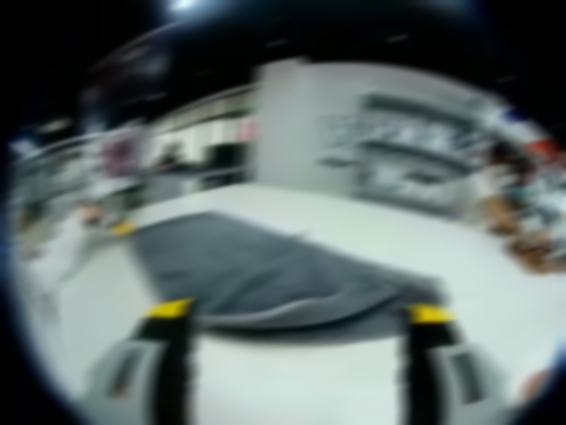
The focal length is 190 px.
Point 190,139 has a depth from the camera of 4121mm.
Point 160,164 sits 2501mm from the camera.
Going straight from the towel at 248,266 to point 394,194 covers 1988mm.
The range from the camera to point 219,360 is 156mm.
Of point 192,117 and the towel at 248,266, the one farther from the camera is point 192,117.
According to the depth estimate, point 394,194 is 1867mm from the camera.
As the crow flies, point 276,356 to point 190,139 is 5331mm.
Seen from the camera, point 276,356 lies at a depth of 173mm.
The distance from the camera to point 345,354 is 176mm.
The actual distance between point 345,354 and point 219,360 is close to 146mm.
